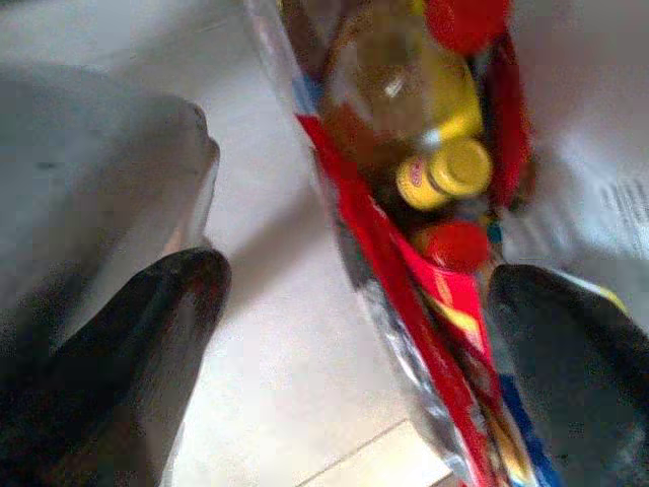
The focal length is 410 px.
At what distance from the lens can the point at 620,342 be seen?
6.4 cm

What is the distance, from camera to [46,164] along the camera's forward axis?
3.73 inches

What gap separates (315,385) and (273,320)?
0.106 meters

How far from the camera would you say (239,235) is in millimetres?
525

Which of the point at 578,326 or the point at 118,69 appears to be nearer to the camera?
the point at 578,326

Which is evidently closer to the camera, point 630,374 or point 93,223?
point 630,374

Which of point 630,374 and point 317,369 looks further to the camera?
point 317,369

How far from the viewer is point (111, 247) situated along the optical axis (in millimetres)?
95

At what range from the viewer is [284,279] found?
0.539m

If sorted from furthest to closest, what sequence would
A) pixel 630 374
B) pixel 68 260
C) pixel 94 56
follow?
pixel 94 56 → pixel 68 260 → pixel 630 374

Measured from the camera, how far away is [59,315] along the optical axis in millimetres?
78

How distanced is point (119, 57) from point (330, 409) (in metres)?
0.515

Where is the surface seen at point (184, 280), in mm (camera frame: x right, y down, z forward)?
(-26, 7, 75)

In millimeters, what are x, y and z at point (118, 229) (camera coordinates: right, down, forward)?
(-50, -3, 99)

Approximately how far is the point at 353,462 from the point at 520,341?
0.558 meters

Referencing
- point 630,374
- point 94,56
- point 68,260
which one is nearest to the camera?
point 630,374

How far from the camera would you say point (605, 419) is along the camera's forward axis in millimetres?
64

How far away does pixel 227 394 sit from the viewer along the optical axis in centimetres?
53.5

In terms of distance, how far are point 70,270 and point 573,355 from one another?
96mm

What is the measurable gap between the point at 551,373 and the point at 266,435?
53.7 cm

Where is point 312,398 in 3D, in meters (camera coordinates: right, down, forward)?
(-0.017, 0.211, 0.554)

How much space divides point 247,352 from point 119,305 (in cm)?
49.1

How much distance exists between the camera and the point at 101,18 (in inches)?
18.76
